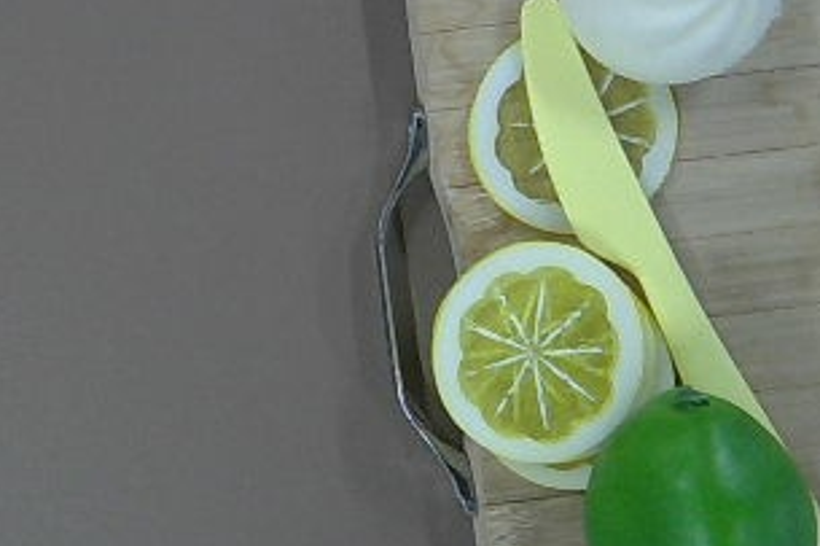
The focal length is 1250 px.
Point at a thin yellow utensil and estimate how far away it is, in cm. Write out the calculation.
Location: (603, 203)
Edges: (593, 249), (655, 217)
Apparent span = √((655 - 593)² + (249 - 217)²) = 70 px
True span ≈ 1.9 cm
Distance = focal length × true span / apparent span = 1250 × 1.9 / 70 = 33.9 cm
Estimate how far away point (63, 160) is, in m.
0.371
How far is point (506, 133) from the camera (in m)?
0.351
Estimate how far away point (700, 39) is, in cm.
32.4
